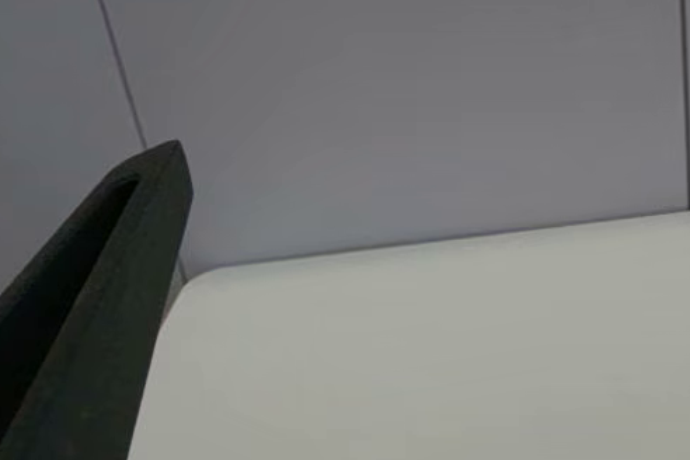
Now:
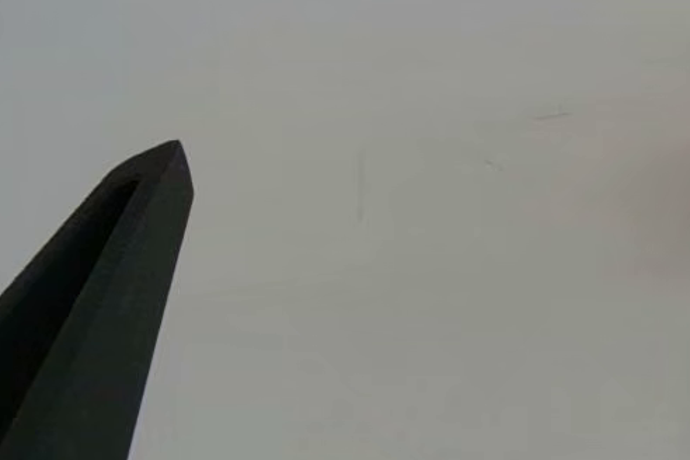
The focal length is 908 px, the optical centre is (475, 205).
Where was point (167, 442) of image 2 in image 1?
out of view
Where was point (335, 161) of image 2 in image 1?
out of view
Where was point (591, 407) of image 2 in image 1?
out of view
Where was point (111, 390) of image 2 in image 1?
on the gripper
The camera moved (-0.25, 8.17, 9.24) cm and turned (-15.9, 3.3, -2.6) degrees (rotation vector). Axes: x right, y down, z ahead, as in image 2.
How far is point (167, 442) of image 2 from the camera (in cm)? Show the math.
Match in image 1: out of view, so can't triangulate
Depth by eye: about 24.0 cm
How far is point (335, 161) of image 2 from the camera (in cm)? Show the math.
Match in image 1: out of view, so can't triangulate
Depth by eye: about 32.5 cm
